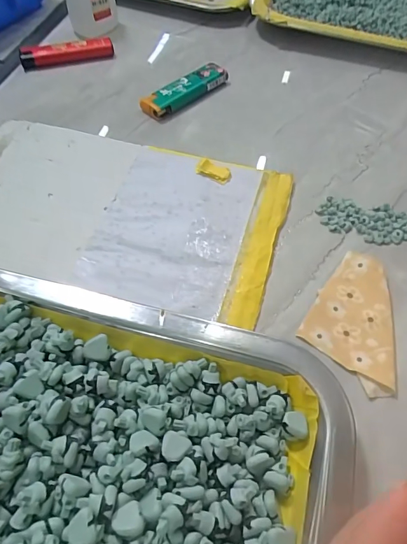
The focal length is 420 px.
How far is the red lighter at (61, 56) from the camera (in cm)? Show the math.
Opposite edges: (19, 59), (113, 45)
True size ~ 8.3 cm
Size in pixels = sqrt((113 - 19)**2 + (59 - 45)**2) = 95 px
Depth = focal length * true size / size in pixels = 420 * 8.3 / 95 = 36.7 cm
